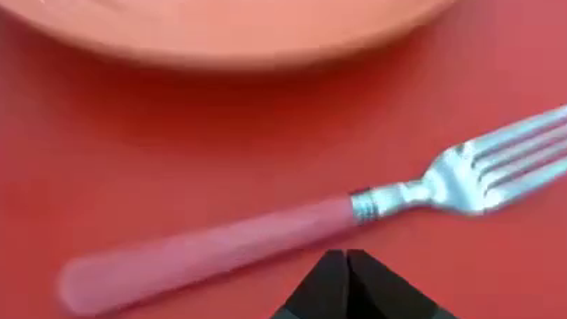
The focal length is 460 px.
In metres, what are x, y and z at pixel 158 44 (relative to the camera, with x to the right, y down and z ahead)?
(-0.050, -0.046, 0.187)

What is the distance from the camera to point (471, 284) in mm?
155

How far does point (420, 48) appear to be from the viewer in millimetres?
205

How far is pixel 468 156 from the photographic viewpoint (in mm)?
174

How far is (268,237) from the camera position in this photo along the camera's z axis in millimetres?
148

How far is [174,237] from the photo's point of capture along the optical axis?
15.1cm

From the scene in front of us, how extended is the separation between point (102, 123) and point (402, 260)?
12.1 centimetres

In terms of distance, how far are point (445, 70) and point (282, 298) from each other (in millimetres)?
123

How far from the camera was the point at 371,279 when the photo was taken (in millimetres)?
84

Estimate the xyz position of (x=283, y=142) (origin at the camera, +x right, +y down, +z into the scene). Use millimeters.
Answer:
(0, -6, 176)

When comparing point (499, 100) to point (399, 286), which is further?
point (499, 100)

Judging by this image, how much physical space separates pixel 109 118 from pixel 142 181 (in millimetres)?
30

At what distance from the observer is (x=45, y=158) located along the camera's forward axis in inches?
6.44

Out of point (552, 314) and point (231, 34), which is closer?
point (552, 314)

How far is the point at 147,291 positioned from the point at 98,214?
0.112 ft

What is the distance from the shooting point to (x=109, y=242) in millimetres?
151

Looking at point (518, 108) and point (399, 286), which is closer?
point (399, 286)

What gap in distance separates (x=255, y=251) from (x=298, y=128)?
55 millimetres

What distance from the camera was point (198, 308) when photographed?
0.144 metres

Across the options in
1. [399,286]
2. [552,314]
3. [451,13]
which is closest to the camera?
[399,286]

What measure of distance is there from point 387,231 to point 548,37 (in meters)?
0.134

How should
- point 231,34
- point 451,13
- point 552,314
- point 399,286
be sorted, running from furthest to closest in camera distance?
point 451,13 > point 231,34 > point 552,314 > point 399,286

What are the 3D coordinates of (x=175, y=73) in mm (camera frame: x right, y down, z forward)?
(-43, -34, 186)
